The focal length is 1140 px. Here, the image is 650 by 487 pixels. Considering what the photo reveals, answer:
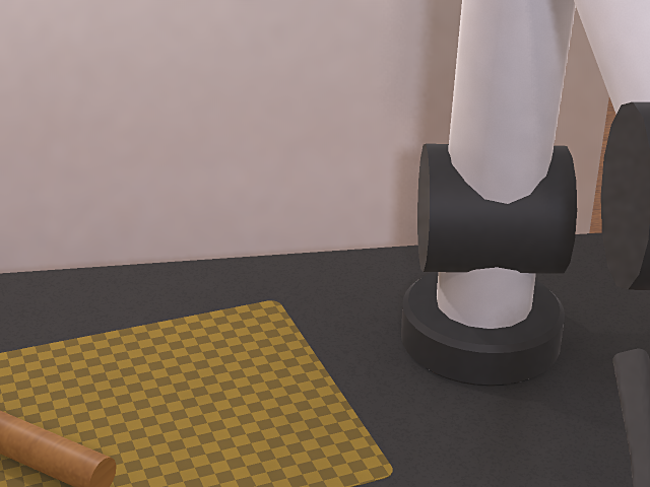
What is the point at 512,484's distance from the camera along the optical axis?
71.5 cm

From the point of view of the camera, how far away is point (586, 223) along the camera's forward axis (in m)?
1.233

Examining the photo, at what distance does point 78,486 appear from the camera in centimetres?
69.3

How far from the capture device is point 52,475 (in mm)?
702

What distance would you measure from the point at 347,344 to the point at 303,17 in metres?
0.364

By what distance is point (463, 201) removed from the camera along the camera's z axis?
0.755 meters

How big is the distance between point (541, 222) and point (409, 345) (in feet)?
0.463

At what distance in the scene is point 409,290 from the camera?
85.3 centimetres

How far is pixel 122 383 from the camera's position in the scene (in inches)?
31.62

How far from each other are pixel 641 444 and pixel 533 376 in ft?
1.508

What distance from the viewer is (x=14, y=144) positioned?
1.084 metres

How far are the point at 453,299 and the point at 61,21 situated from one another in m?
0.467

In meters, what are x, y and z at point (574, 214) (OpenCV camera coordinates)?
(0.167, -0.019, 0.756)

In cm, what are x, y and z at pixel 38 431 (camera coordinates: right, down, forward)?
(-17.9, 11.8, 71.4)

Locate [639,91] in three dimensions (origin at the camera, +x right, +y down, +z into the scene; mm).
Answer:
(151, -73, 543)

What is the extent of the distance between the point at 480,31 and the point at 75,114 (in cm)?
50.8

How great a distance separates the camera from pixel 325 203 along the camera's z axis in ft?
3.834
